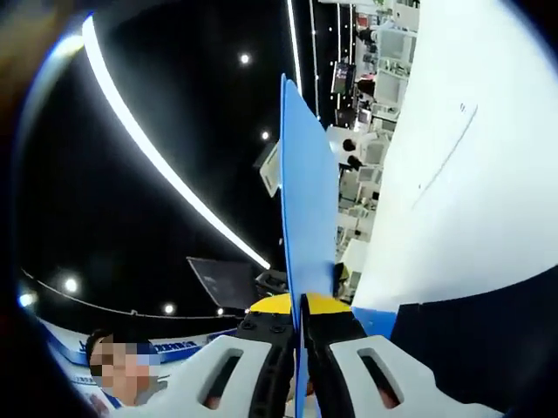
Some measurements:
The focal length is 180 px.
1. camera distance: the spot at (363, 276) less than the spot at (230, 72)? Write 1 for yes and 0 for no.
1
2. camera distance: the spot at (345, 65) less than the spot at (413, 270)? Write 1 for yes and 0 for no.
0
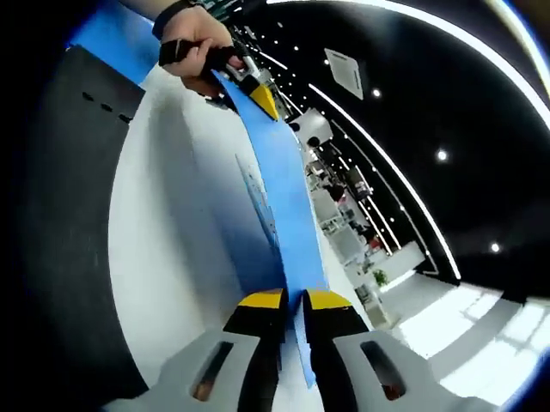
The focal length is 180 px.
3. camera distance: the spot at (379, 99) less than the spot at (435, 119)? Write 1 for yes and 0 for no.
0
